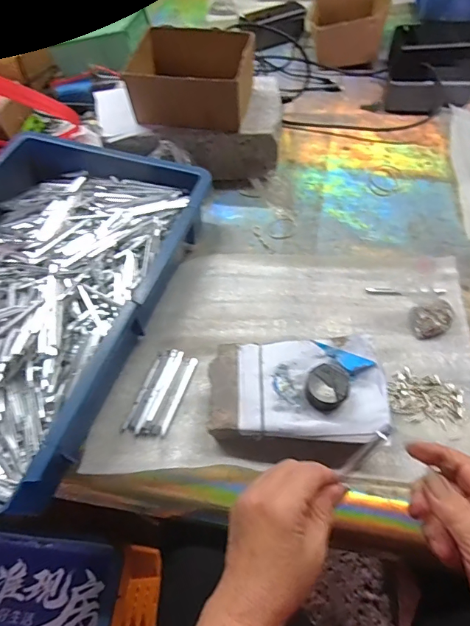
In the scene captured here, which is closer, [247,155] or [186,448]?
[186,448]

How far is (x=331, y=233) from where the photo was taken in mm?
547

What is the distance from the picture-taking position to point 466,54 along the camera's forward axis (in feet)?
2.088

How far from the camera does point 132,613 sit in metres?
0.648

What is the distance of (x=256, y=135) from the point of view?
545 mm

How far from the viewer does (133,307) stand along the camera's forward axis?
40.7cm

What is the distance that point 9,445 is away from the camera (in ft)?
1.296

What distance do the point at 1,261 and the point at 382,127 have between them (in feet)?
1.888

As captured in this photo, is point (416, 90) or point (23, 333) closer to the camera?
point (23, 333)

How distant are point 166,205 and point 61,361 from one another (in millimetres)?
229

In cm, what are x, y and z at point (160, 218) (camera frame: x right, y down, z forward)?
(-9.1, -11.6, 50.6)

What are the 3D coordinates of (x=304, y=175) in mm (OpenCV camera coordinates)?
(102, -202, 605)

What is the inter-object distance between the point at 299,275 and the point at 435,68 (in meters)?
0.418

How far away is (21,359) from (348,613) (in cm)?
73.8

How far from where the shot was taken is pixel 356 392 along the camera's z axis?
388 millimetres

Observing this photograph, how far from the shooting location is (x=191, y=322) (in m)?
0.468

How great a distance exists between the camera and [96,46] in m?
0.655

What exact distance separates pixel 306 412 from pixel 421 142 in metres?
0.489

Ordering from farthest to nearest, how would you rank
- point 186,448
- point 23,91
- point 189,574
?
point 23,91 > point 189,574 > point 186,448

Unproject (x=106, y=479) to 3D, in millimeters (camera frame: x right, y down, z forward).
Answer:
(-124, 160, 398)

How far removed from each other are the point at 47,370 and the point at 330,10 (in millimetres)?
788

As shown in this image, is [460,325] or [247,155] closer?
[460,325]

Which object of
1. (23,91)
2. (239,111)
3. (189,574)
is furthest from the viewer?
(23,91)
